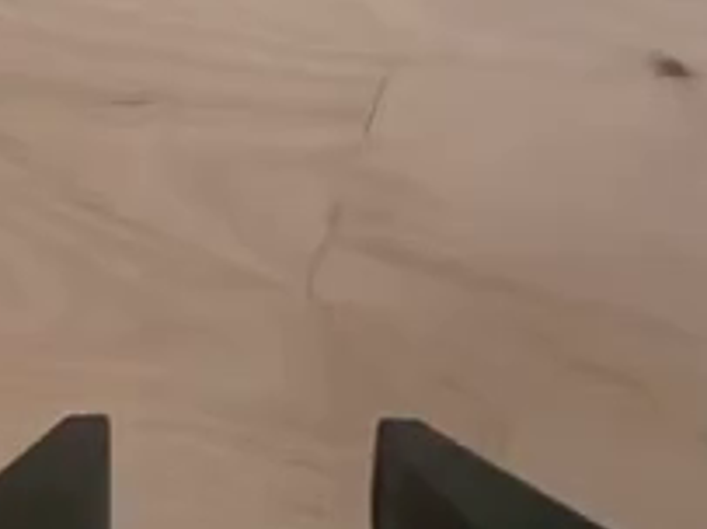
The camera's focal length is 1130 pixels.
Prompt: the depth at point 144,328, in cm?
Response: approx. 22.9 cm

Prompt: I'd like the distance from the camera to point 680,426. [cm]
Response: approx. 20.9 cm

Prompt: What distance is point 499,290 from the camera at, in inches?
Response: approx. 8.4 in

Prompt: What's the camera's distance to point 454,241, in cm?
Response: approx. 21.6 cm

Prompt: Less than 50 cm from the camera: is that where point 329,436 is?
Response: yes

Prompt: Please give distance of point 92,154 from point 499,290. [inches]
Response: approx. 3.4 in

